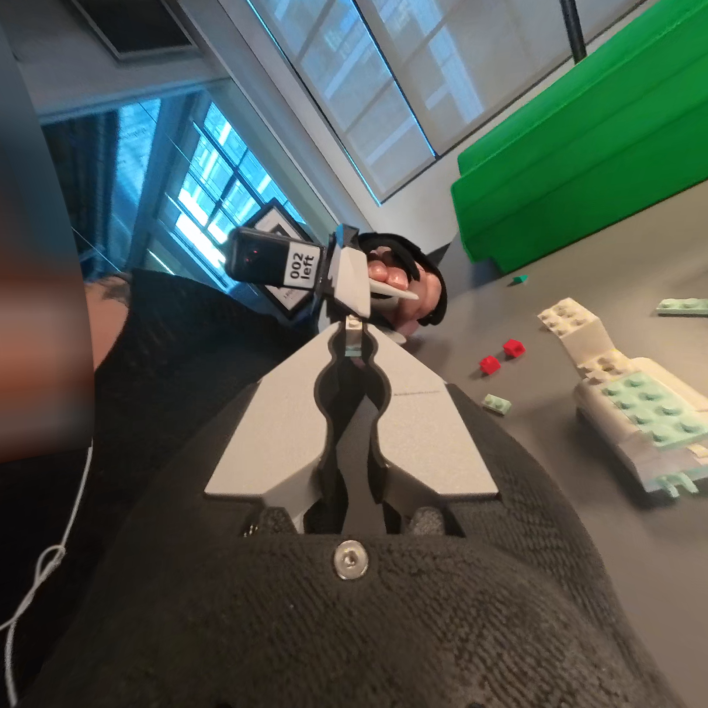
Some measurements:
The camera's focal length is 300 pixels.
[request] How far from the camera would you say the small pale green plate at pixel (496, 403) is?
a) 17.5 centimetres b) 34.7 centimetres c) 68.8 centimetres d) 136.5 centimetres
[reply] a) 17.5 centimetres
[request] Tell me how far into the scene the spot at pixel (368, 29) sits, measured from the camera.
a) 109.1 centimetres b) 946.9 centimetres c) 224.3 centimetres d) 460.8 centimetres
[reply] c) 224.3 centimetres
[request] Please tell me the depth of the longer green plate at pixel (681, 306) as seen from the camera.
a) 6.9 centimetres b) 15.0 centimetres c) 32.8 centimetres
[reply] b) 15.0 centimetres
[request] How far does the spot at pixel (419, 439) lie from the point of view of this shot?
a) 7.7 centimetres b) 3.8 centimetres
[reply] a) 7.7 centimetres
